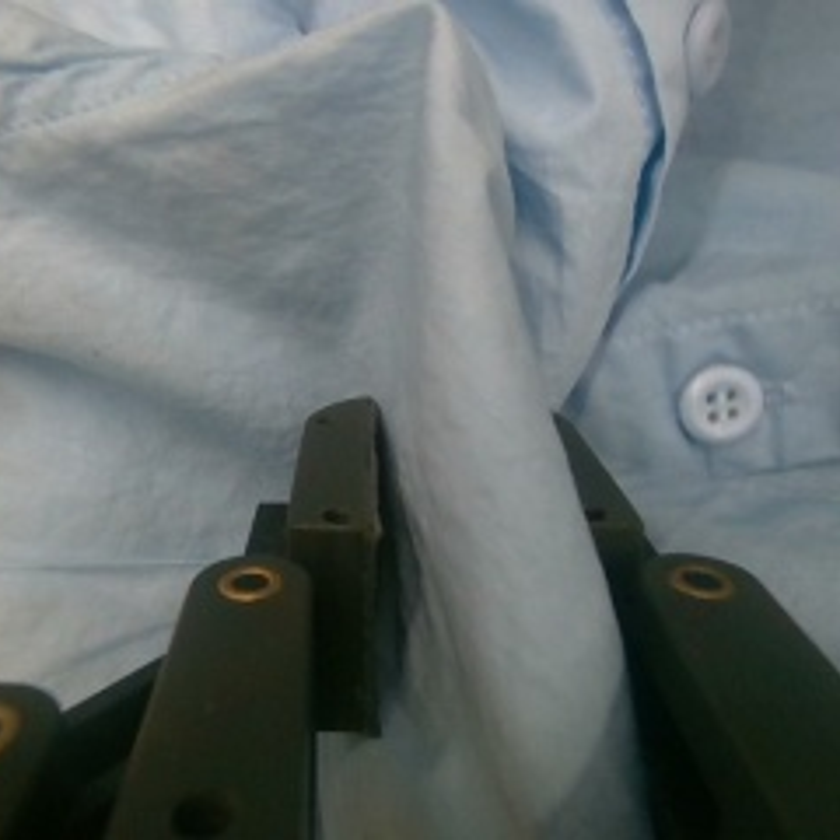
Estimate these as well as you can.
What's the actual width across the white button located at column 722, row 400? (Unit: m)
0.011
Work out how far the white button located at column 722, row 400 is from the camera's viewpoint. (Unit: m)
0.107
